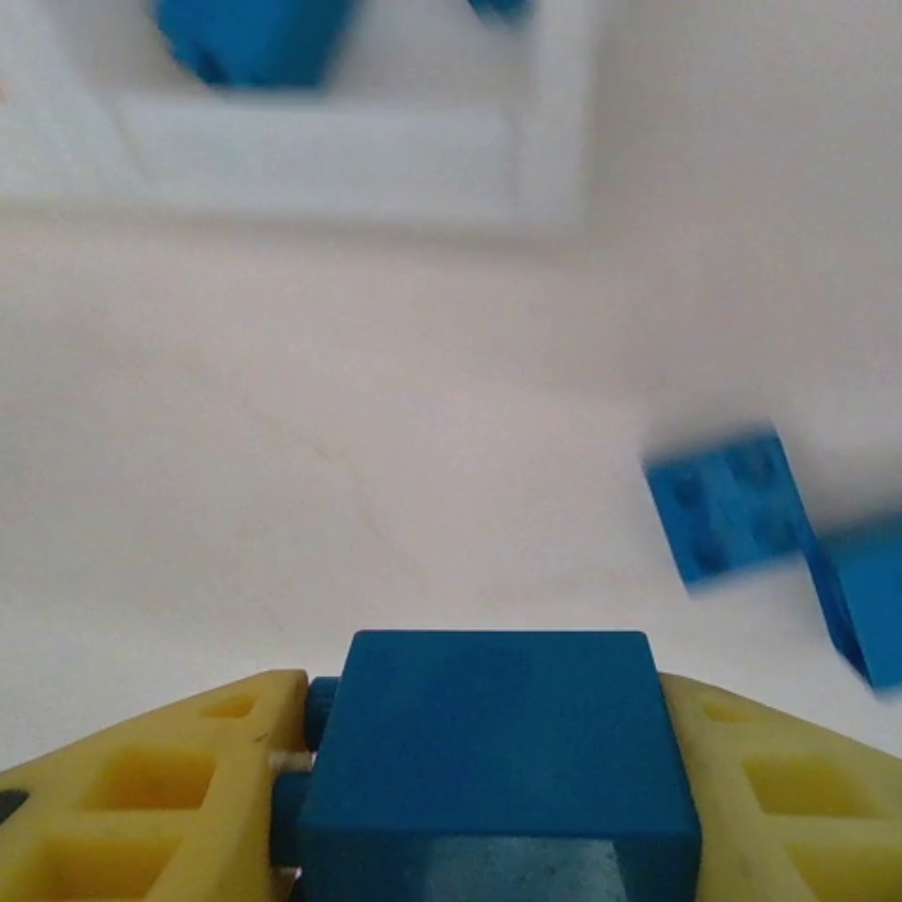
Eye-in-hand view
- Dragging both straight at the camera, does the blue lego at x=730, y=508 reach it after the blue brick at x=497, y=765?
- yes
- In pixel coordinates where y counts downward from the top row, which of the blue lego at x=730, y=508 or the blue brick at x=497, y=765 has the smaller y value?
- the blue lego
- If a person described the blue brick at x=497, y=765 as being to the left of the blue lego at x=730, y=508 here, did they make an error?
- no
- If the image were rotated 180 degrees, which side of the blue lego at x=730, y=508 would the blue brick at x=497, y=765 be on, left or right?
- right
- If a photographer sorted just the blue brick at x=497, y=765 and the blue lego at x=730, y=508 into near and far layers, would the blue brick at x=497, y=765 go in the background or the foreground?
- the foreground
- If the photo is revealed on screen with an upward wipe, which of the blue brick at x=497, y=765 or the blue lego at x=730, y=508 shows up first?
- the blue brick
